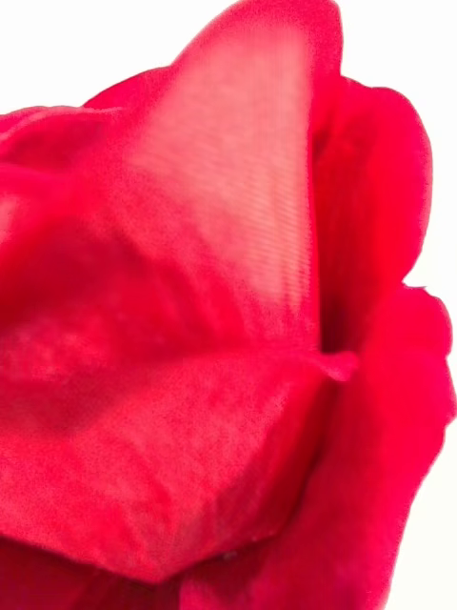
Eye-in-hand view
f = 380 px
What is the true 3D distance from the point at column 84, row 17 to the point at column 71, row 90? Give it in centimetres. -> 3.0
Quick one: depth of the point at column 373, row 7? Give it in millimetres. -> 161
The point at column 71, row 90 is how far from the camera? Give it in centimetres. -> 17.5
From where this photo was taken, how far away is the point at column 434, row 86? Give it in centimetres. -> 16.9
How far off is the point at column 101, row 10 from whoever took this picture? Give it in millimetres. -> 164
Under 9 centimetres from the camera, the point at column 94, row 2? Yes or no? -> no
